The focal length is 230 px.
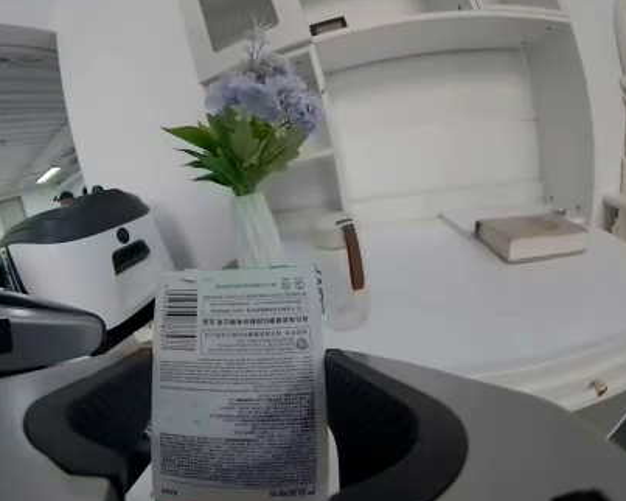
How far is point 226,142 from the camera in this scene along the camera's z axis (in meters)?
0.248

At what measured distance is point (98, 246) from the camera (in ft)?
1.582

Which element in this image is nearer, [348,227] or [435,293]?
[348,227]

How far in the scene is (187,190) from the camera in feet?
2.749

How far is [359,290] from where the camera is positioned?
0.988 feet

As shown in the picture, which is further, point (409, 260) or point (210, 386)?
point (409, 260)

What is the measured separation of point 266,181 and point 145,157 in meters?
0.586

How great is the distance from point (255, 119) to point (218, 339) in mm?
229

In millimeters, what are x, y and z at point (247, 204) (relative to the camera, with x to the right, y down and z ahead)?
(-86, -62, 303)

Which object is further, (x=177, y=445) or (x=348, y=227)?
(x=348, y=227)

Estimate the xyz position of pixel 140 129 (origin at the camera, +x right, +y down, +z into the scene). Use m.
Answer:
(-0.722, -0.533, 0.758)

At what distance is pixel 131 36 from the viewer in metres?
0.584

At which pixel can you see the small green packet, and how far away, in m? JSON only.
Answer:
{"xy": [241, 403], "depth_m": 0.072}

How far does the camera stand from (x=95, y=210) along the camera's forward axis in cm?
48.5

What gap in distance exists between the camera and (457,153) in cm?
67.8

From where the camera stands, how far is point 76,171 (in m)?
2.910

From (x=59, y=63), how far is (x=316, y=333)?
1963mm

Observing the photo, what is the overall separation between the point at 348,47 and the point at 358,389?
0.670 meters
